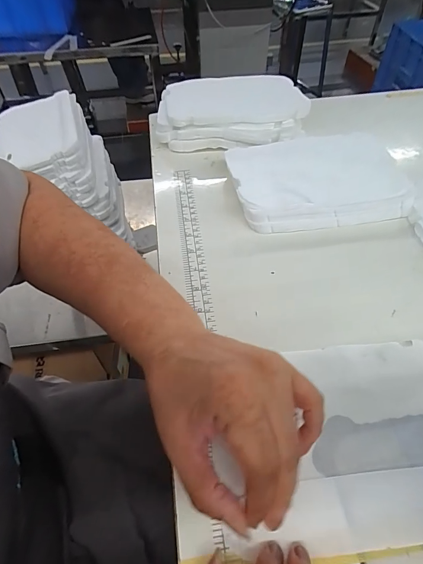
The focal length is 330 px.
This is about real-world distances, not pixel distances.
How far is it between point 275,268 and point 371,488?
0.633ft

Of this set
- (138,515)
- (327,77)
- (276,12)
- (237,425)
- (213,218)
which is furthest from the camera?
(327,77)

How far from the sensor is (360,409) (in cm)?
24.8

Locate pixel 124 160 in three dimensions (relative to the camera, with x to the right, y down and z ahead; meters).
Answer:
(-0.407, -0.564, 1.541)

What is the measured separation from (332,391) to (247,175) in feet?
0.813

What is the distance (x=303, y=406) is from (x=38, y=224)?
244 mm

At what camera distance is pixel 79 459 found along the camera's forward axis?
11.69 inches

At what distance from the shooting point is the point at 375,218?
369 mm

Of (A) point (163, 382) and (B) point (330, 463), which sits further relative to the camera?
(B) point (330, 463)

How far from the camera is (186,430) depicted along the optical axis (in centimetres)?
18.9

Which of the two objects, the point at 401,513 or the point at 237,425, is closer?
the point at 237,425

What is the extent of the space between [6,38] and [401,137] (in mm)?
1305

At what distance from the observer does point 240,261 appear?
1.112 ft

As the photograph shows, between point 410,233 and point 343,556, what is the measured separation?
0.300 meters

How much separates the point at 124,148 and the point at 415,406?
1512 millimetres

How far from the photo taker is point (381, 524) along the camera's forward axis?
205mm

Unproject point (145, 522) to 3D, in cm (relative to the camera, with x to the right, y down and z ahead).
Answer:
(-5.9, 21.4, 29.5)

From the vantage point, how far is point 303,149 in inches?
16.23

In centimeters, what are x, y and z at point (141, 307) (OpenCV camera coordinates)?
(-5.0, 1.8, 23.4)

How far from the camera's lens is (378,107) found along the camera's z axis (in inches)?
21.93

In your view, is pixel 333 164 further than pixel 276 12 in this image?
No

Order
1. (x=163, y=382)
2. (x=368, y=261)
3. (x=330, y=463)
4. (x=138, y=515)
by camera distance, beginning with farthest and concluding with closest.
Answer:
1. (x=368, y=261)
2. (x=138, y=515)
3. (x=330, y=463)
4. (x=163, y=382)

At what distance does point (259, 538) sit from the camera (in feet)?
0.665
